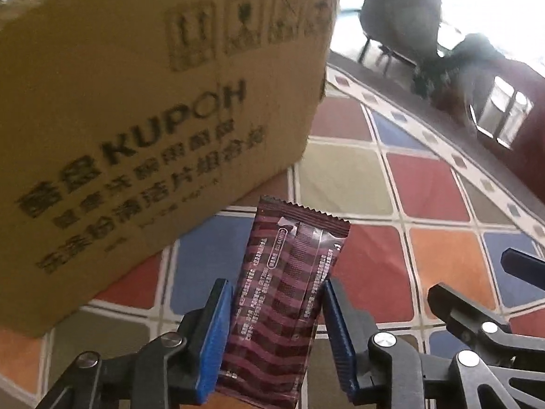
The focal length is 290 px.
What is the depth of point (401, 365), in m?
0.063
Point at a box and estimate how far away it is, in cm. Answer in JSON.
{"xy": [117, 157], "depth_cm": 9.4}
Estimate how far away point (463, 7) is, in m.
2.395
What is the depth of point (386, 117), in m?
0.258
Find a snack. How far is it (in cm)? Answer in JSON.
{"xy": [287, 307], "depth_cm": 11.2}
